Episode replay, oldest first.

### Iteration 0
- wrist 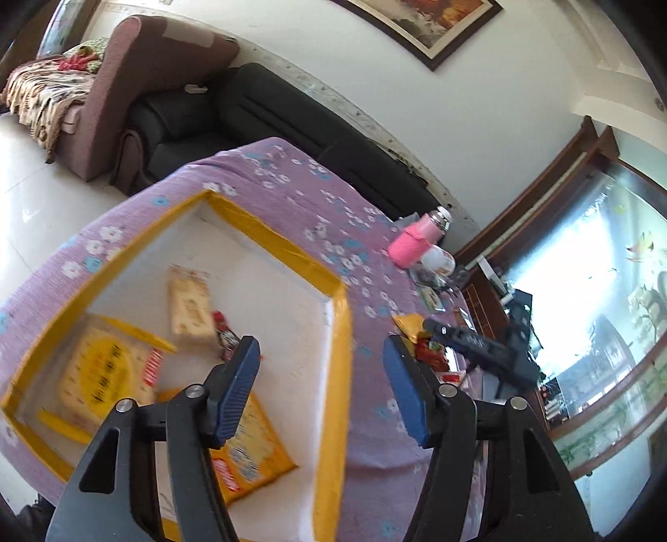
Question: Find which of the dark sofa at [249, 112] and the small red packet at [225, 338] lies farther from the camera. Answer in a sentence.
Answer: The dark sofa is more distant.


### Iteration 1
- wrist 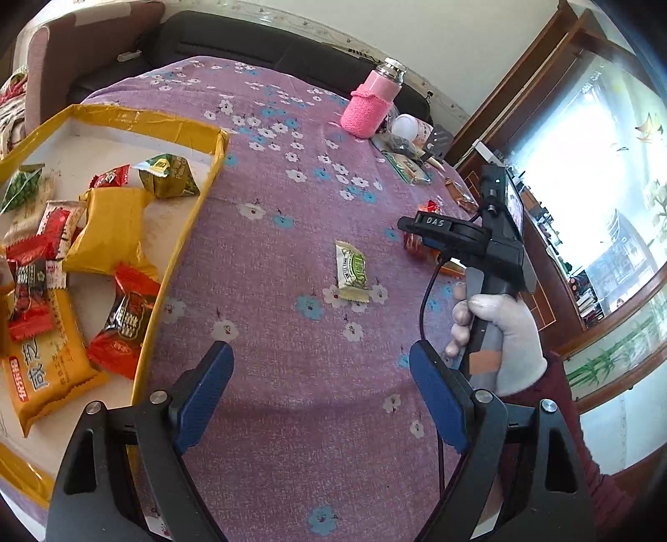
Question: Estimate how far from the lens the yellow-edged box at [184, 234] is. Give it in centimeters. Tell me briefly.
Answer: Roughly 13 centimetres from the viewpoint.

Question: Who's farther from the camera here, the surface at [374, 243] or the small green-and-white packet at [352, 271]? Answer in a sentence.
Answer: It would be the surface at [374, 243].

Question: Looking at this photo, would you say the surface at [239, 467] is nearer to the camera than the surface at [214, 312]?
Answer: Yes

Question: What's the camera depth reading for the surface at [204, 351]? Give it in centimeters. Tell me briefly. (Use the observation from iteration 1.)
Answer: Roughly 14 centimetres from the viewpoint.

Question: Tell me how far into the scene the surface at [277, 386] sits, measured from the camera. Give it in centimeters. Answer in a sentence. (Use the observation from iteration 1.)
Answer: The camera is 15 centimetres from the surface at [277, 386].

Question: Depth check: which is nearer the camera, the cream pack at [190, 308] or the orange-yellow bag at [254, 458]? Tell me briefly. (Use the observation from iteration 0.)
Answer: The orange-yellow bag, it seems.

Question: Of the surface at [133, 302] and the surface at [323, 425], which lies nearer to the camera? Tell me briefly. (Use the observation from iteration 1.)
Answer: The surface at [133, 302].

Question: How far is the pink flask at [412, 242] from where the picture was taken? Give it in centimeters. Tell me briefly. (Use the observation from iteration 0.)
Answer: Roughly 59 centimetres from the viewpoint.

